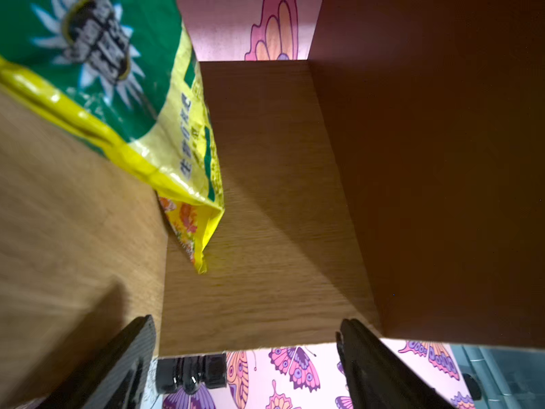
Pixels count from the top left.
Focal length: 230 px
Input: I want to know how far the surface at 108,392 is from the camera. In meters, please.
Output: 0.07 m
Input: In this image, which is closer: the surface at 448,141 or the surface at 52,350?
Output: The surface at 52,350
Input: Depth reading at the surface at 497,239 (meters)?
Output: 0.09 m
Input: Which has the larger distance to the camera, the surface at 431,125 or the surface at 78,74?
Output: The surface at 431,125
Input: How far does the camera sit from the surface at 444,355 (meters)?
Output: 0.82 m
